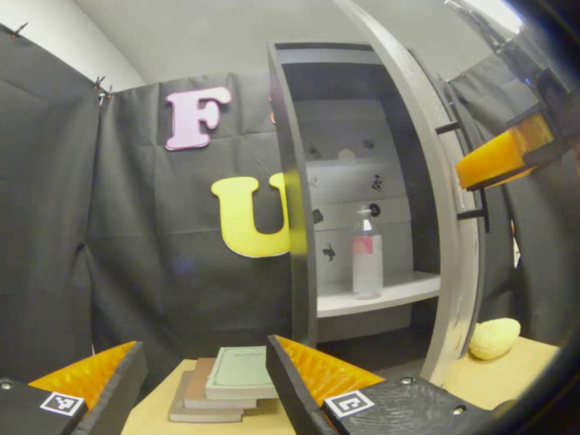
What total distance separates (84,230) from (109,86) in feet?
3.15

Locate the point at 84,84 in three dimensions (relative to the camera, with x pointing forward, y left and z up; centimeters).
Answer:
(85.2, 94.9, 77.4)

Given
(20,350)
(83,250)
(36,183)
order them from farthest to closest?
(83,250) → (36,183) → (20,350)

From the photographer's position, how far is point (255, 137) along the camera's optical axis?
1.02m

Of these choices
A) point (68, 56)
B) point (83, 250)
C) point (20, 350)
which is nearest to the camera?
point (20, 350)

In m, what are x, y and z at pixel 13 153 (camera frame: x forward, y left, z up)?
(0.468, 0.849, 0.237)

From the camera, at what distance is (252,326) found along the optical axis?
0.85 meters

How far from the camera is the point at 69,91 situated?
748mm

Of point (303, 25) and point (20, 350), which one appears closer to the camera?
point (20, 350)

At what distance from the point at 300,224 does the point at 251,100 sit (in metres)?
0.85

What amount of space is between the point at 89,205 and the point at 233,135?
70.0 cm

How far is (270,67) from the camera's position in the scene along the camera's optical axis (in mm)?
570

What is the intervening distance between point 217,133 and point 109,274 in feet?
2.60

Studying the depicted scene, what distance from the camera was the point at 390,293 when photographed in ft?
1.76

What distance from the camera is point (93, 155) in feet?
2.98

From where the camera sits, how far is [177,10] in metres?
1.42

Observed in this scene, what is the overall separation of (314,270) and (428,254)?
43.0 cm

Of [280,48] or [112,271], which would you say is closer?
[280,48]

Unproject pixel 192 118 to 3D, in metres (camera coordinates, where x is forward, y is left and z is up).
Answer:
(1.017, 0.396, 0.494)

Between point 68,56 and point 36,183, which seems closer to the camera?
point 36,183

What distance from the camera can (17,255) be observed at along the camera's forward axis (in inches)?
18.39

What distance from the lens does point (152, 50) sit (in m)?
1.84

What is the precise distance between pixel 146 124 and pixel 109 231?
567 mm
